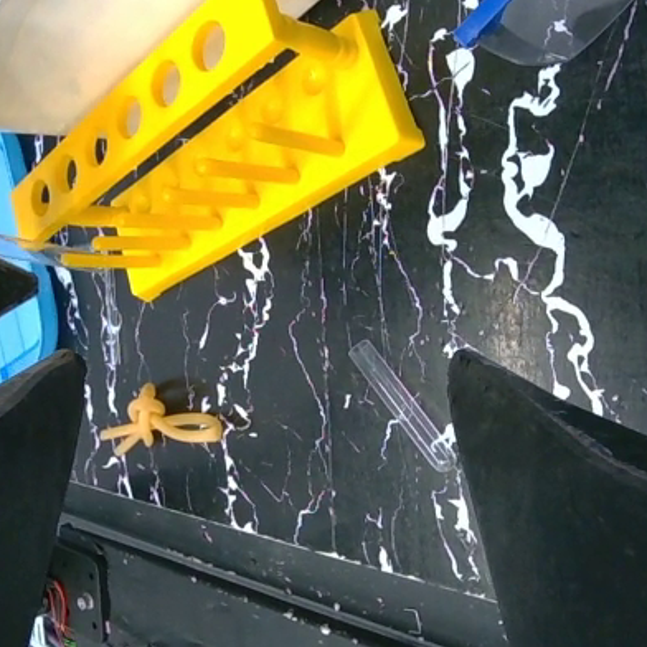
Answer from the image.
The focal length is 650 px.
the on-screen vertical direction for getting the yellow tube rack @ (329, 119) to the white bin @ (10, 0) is up
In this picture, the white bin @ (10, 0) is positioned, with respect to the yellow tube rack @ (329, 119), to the left.
